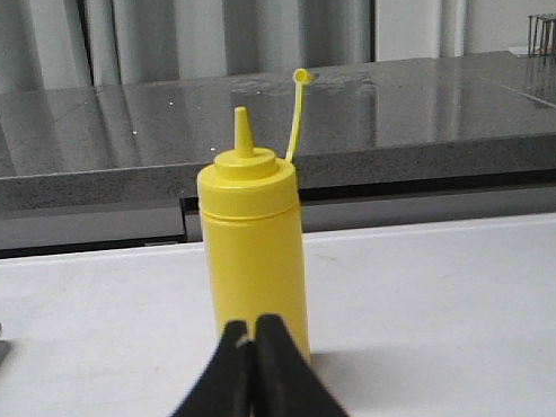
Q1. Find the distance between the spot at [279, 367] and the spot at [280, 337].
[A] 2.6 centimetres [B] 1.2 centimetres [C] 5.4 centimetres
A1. B

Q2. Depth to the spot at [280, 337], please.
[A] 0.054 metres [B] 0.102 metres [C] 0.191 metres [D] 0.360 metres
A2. B

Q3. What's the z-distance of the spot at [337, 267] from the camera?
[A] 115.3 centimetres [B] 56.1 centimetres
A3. B

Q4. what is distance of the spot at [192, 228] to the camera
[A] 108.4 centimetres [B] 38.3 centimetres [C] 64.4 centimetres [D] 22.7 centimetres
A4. C

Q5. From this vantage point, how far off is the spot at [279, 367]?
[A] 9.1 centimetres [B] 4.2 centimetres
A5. A

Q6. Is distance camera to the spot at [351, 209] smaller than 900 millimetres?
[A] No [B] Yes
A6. B

